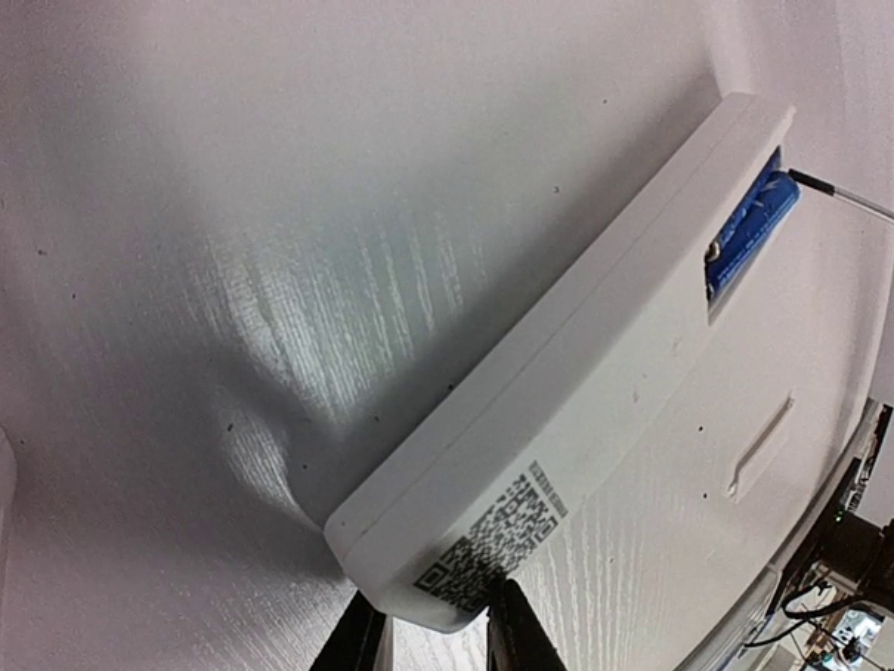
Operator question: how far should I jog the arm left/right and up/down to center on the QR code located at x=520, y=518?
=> 1.5 centimetres right and 2.3 centimetres up should do it.
